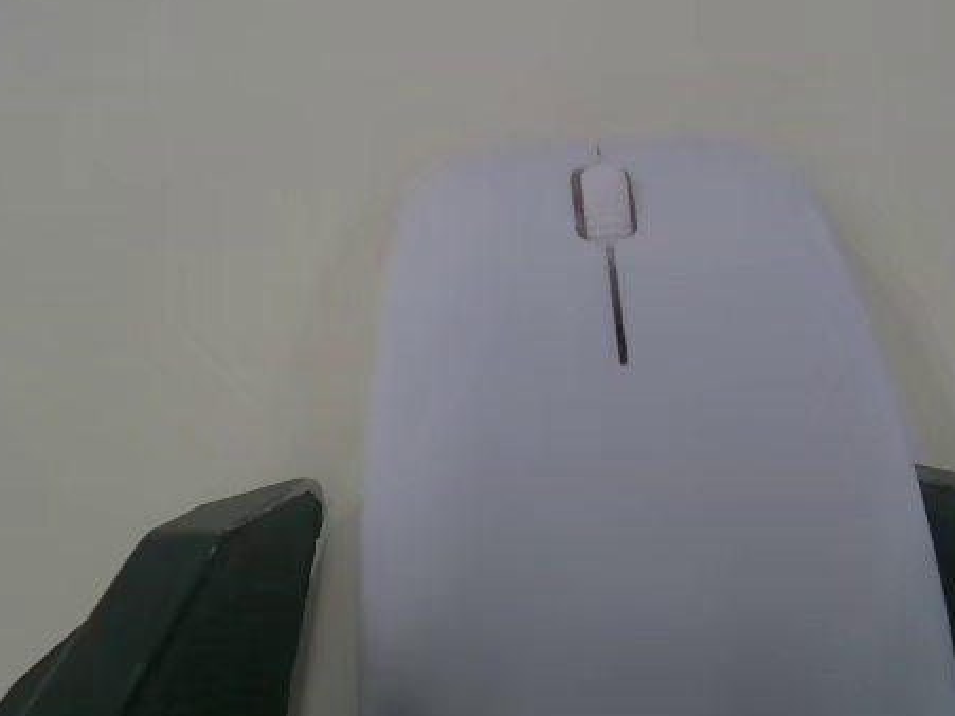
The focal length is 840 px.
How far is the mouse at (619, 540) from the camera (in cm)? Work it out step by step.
Real size ≈ 5.5 cm
Endpoints: (363, 540), (930, 540)
Size in pixels = 930 - 363 = 567 px
Depth = focal length × real size / size in pixels = 840 × 5.5 / 567 = 8.1 cm
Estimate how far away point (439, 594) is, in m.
0.076
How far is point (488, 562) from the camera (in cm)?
7.7
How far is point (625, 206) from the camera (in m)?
0.105
